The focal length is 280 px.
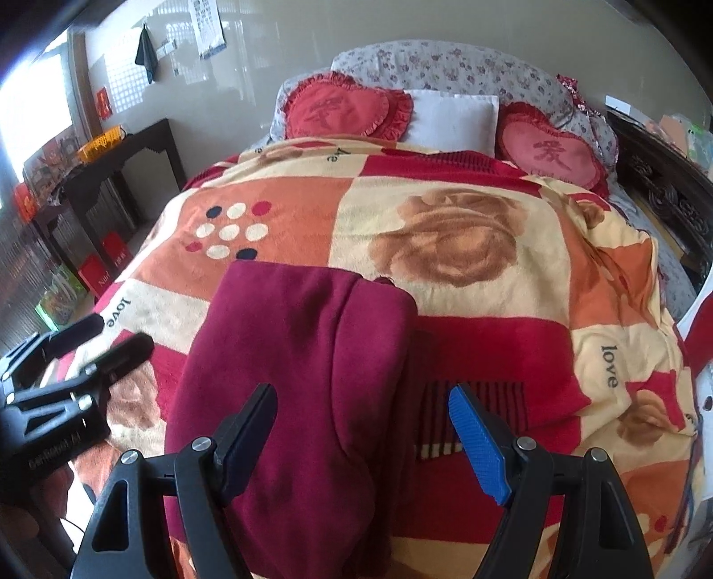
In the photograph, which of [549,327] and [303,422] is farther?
[549,327]

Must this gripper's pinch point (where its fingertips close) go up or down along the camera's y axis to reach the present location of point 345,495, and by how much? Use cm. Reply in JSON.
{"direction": "down", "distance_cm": 6.3}

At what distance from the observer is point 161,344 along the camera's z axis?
0.278 m

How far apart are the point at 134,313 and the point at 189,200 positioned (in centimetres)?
26.9

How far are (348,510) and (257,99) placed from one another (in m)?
1.589

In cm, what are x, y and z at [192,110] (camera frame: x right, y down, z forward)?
(-96.8, -120.0, 104.5)

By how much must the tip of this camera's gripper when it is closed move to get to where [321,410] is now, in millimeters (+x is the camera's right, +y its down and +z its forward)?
(-24, 22, 33)

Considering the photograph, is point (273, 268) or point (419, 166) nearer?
point (273, 268)

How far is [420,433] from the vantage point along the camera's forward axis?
20.2cm

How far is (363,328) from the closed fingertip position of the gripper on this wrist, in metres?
0.070

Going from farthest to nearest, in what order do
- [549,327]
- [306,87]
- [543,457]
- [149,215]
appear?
[149,215] → [306,87] → [549,327] → [543,457]

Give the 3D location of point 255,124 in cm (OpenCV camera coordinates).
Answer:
(-54.8, -102.2, 113.6)

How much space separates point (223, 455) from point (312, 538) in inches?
3.75

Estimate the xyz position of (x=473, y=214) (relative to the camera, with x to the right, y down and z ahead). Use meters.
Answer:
(0.142, -0.125, 0.301)

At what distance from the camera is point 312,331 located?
20.1 centimetres

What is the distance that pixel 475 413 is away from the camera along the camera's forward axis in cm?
9.0

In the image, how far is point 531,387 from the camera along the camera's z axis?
0.212 metres

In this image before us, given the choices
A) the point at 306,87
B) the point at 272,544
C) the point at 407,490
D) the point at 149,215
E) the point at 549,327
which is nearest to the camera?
the point at 272,544

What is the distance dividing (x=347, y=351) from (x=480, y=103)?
0.886 metres

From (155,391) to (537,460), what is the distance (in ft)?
1.110

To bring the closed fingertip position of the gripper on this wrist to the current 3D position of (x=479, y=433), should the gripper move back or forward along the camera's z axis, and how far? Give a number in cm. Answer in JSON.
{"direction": "back", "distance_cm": 4.7}

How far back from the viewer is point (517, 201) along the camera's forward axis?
0.327m

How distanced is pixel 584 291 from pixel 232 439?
1.264ft

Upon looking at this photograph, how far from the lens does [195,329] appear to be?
0.958 feet

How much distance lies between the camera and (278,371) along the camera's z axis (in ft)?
0.599

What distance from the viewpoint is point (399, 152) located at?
0.452 m

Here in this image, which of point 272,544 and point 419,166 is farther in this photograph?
point 419,166
